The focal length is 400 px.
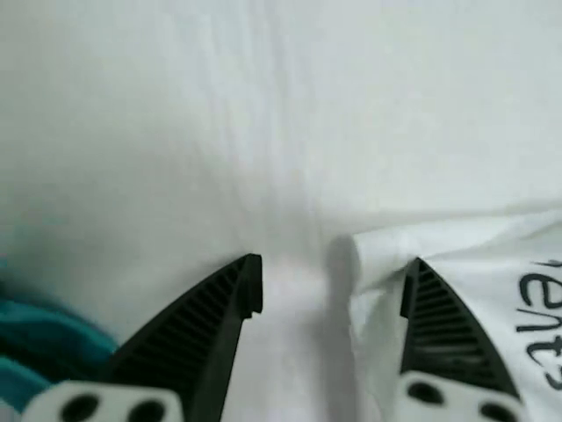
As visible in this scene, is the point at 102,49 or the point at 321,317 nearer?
the point at 102,49

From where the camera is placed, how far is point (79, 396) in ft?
0.242

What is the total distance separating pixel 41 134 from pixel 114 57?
2.9 centimetres

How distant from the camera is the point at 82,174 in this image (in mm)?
111

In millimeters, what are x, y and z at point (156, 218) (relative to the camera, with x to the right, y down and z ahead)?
(-34, 4, 118)

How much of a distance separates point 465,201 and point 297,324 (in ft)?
0.222

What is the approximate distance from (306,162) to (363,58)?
0.103 ft

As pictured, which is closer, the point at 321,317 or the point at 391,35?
the point at 391,35

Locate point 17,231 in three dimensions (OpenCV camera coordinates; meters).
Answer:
(-0.075, 0.007, 0.118)

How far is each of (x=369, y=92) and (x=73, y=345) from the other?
4.67 inches

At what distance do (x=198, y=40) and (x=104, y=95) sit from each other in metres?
0.028

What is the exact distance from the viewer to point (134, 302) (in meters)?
0.128

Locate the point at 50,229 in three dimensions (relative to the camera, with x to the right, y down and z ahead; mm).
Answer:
(-65, 7, 118)

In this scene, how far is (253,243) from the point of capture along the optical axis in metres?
0.124

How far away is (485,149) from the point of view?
0.116m

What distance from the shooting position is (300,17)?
9.7 cm

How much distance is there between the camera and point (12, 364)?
112 millimetres

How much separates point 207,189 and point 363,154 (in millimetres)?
47

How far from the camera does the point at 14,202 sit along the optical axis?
0.375ft

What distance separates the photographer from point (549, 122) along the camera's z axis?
0.111 m
